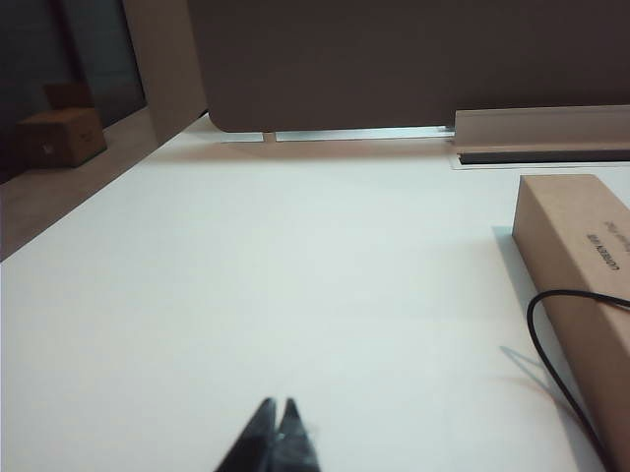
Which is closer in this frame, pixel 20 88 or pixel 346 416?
pixel 346 416

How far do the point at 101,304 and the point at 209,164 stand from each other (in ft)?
1.242

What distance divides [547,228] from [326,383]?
0.691 ft

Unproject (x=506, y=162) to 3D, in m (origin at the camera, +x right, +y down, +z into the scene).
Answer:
(0.266, -0.109, 0.653)

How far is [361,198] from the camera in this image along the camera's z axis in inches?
22.88

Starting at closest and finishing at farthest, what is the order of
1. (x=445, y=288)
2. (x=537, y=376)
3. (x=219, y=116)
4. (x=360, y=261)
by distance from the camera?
(x=537, y=376) → (x=445, y=288) → (x=360, y=261) → (x=219, y=116)

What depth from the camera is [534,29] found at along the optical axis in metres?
0.659

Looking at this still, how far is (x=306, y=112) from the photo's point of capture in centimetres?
78.4

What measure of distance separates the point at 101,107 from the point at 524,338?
3460mm

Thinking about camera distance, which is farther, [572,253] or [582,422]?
[572,253]

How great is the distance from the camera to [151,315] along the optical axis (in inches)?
15.49

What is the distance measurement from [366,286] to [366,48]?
45.9 cm

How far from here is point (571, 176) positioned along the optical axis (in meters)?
0.424

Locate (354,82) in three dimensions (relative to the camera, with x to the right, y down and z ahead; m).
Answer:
(0.052, -0.257, 0.741)

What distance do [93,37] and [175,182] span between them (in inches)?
119.05

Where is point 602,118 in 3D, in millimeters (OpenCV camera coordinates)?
(424, -181, 682)

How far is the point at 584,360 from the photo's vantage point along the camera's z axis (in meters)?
0.283

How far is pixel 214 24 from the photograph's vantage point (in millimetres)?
730

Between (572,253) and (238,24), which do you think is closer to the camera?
(572,253)

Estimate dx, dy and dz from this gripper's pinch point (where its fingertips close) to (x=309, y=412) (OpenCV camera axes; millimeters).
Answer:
(0, 76, 195)

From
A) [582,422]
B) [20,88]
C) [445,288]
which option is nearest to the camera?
[582,422]

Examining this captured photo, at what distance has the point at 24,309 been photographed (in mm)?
415

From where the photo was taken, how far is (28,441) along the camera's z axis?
285mm

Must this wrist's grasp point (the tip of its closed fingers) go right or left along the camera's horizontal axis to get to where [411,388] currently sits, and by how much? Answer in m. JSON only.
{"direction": "right", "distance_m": 0.069}

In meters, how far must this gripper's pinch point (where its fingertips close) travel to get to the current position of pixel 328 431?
0.199

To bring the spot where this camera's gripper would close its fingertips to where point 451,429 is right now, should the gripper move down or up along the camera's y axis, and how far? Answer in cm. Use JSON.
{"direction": "down", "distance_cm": 7.8}

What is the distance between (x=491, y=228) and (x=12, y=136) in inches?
114.51
